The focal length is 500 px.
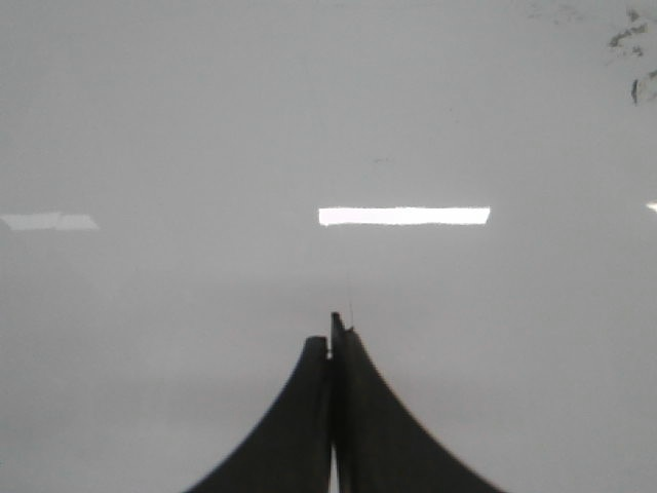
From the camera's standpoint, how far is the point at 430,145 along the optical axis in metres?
0.321

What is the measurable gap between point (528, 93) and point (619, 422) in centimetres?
20.1

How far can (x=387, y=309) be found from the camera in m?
0.308

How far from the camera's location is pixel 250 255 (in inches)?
12.67

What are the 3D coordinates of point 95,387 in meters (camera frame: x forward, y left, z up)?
(0.313, 0.141, -0.094)

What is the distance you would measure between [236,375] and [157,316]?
6.3 cm

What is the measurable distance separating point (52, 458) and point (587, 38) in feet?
1.370

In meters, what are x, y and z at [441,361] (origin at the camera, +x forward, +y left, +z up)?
(0.298, -0.069, -0.074)

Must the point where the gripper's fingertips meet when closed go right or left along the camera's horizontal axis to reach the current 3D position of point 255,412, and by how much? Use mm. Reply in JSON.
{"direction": "left", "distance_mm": 44}

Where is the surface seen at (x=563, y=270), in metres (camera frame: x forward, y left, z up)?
(0.307, -0.144, -0.022)

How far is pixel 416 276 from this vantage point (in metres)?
0.312

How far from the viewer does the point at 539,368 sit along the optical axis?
294 millimetres

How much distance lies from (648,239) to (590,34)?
135mm

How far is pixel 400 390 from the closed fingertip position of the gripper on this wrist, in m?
0.191

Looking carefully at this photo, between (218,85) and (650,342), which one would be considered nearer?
(650,342)

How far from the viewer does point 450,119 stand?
323 mm

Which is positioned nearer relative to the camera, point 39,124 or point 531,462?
point 531,462

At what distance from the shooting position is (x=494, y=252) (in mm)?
312

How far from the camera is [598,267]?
30.6 centimetres

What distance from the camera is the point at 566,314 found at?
301mm

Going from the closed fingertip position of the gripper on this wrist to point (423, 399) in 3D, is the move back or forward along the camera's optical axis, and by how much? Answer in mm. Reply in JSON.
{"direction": "forward", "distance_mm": 176}

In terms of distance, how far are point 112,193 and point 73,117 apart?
6.1cm

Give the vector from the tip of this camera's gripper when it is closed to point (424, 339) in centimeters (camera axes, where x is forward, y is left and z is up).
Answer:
(18.5, -5.6, -3.1)

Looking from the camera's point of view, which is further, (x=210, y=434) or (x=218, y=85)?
(x=218, y=85)

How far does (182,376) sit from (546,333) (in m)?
0.219
